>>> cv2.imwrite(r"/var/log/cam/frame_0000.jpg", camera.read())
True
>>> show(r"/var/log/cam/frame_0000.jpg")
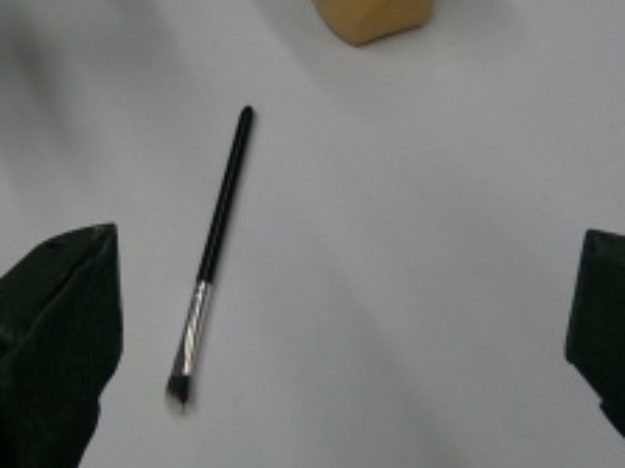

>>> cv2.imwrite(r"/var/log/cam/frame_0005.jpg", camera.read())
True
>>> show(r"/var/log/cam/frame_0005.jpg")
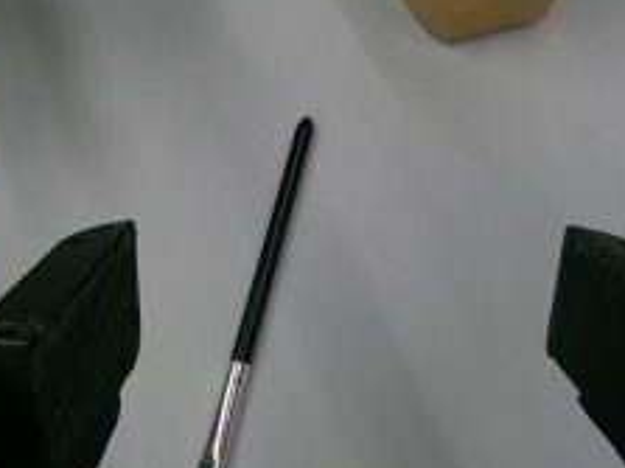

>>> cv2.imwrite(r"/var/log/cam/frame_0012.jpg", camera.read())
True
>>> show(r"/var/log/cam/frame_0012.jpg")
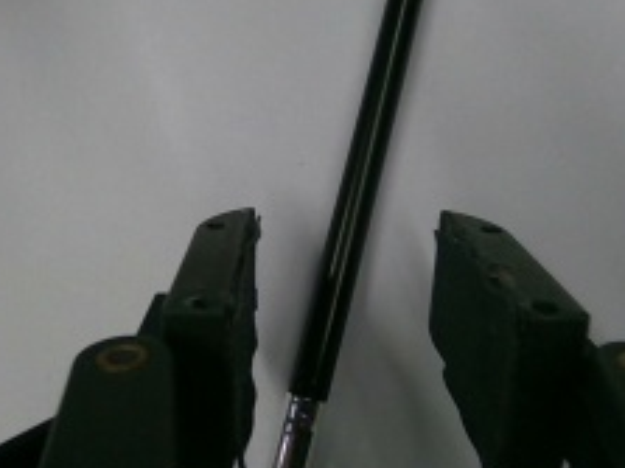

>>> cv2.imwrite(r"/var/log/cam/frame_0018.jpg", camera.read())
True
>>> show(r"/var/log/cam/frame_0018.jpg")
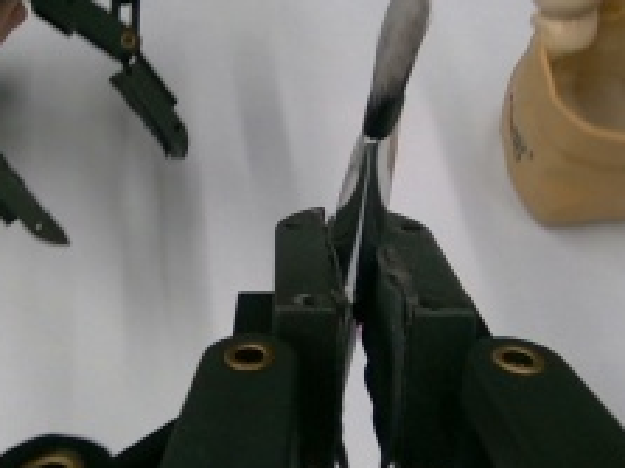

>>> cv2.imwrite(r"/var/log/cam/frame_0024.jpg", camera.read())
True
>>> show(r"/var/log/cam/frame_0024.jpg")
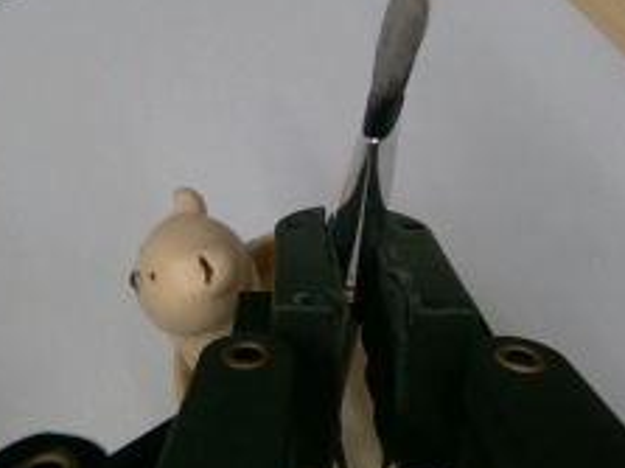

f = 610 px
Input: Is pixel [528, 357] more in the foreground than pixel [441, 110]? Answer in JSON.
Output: {"answer": true}
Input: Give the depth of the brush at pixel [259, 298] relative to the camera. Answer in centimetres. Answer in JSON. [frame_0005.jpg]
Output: {"answer_cm": 22.0}
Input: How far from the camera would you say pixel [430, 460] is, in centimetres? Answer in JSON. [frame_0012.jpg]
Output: {"answer_cm": 11.3}
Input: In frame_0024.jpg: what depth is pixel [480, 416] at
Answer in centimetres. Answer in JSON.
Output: {"answer_cm": 6.7}
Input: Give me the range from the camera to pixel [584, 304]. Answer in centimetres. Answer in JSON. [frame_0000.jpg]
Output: {"answer_cm": 9.5}
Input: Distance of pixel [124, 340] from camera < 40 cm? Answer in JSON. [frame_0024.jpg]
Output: {"answer": true}
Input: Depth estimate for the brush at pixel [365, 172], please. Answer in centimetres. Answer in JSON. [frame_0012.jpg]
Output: {"answer_cm": 11.9}
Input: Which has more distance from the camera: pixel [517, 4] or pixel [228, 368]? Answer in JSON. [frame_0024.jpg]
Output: {"answer": "pixel [517, 4]"}
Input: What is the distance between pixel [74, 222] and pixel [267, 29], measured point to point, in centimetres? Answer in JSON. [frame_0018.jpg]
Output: {"answer_cm": 15.9}
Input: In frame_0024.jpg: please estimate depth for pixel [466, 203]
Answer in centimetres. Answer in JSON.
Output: {"answer_cm": 23.8}
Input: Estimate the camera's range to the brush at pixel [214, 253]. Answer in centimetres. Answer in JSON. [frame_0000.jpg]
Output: {"answer_cm": 27.0}
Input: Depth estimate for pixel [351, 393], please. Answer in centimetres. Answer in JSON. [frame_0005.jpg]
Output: {"answer_cm": 21.2}
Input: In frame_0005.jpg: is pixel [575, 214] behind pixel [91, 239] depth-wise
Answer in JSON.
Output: {"answer": true}
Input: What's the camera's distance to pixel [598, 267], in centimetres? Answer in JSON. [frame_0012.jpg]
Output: {"answer_cm": 11.7}
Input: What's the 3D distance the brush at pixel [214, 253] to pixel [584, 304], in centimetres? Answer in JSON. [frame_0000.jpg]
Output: {"answer_cm": 19.5}
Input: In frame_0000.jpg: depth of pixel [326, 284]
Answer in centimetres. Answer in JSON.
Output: {"answer_cm": 26.5}
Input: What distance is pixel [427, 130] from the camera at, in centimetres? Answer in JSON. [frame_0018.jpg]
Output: {"answer_cm": 31.4}
